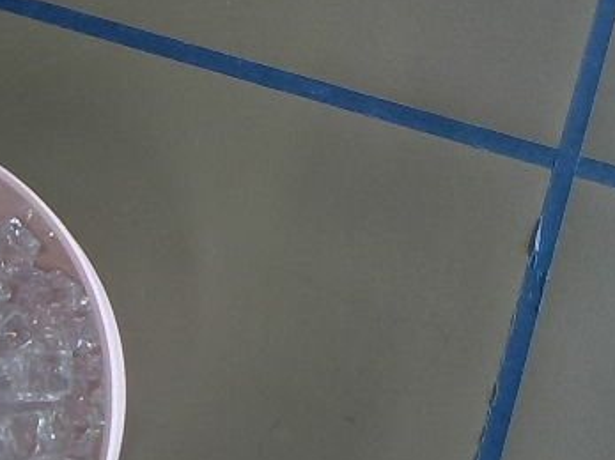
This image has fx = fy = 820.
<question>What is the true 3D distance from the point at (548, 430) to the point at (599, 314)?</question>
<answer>I get 2.2 inches.</answer>
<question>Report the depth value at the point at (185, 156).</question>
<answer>The camera is 15.3 inches from the point at (185, 156).</answer>
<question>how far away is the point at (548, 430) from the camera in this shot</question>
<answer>The depth is 14.1 inches.</answer>
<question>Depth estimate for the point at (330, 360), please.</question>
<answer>14.6 inches or so.</answer>
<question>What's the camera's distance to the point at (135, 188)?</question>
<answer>Around 15.3 inches.</answer>
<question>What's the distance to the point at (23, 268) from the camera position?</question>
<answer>Its depth is about 13.6 inches.</answer>
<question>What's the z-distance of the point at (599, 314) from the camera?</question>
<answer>That's 14.3 inches.</answer>
